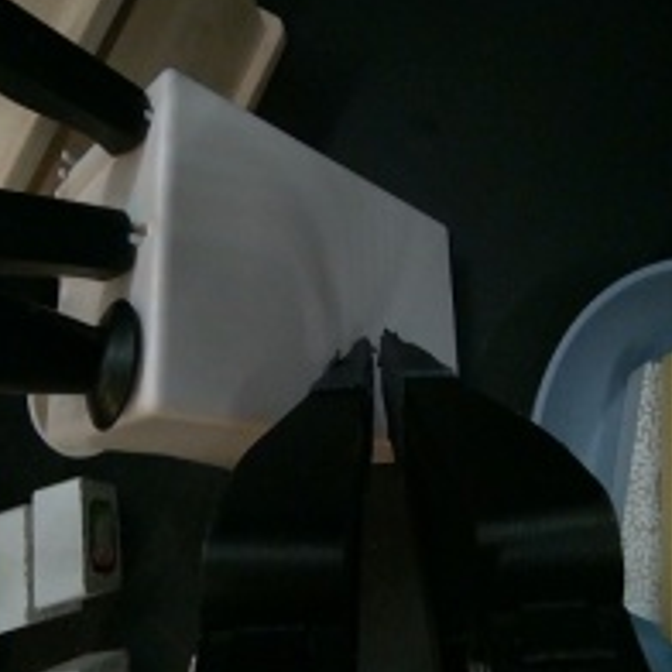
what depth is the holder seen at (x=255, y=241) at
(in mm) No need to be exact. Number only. 151
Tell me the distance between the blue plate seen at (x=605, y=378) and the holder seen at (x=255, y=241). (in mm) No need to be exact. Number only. 153
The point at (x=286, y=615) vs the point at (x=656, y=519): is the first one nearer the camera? yep
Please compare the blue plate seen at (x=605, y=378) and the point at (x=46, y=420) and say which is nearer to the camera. point at (x=46, y=420)
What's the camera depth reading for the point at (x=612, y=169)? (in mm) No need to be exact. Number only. 242
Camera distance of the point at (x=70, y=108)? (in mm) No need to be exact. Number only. 127
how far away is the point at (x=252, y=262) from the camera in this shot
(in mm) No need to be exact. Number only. 149
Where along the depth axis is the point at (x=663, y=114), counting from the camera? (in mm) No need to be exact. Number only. 241
